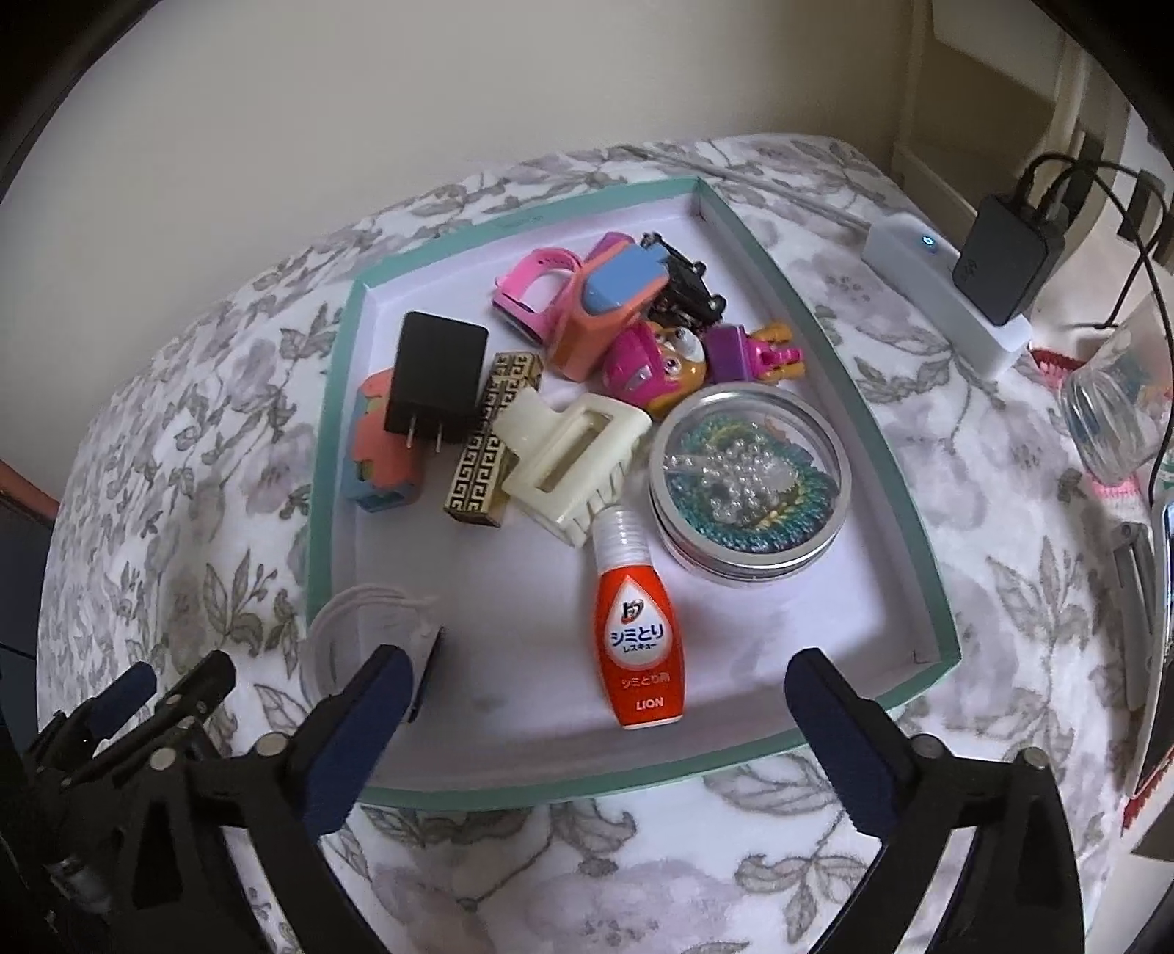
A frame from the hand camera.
Please work out how wide the orange LION bottle near (640, 632) is. Report lengths in m.
Answer: 0.026 m
How far is the teal-rimmed white tray near (861, 415) from where the picture was taken in m?
Answer: 0.146 m
Estimate the true distance between the white power strip near (947, 294) and the black plug adapter near (434, 382). Report lengths in m.
Answer: 0.263 m
How far back from the lens is the white power strip near (947, 294) in m?
Answer: 0.165 m
